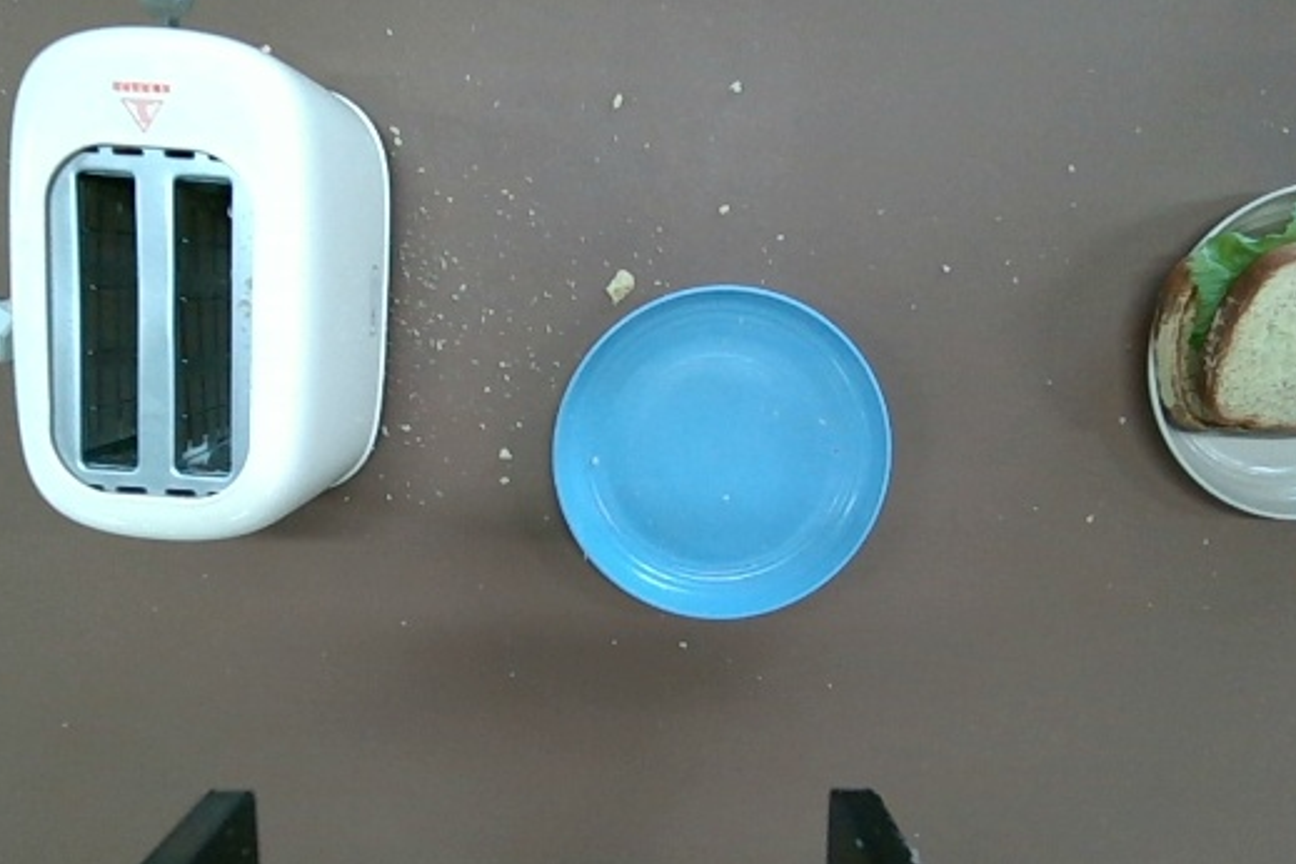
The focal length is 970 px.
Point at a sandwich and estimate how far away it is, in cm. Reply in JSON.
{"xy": [1274, 340], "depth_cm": 50.6}
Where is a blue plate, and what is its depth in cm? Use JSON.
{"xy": [725, 440], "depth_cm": 58.3}
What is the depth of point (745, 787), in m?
0.627
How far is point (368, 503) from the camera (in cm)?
59.4
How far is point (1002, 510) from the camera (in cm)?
59.6
